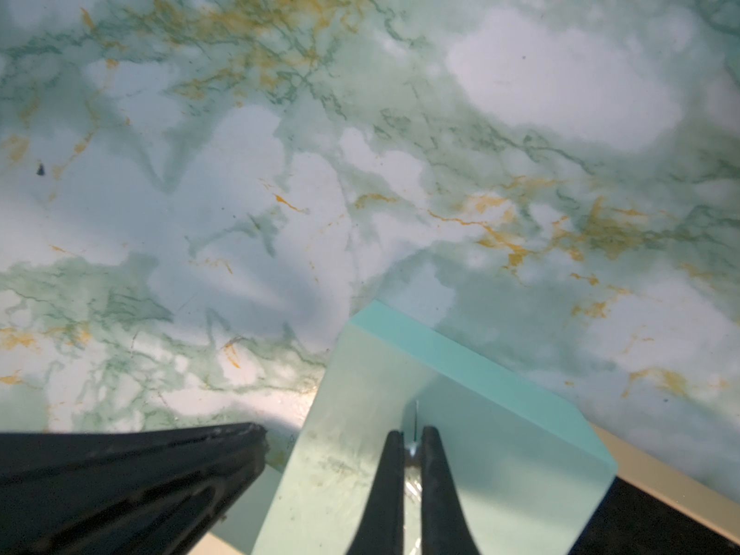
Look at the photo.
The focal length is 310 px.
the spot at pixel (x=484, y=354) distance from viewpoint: 0.127 meters
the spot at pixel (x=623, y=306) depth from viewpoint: 0.112 meters
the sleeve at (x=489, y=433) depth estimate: 0.095 meters
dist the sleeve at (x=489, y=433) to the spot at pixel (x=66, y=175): 0.224 meters
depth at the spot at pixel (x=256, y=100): 0.141 meters
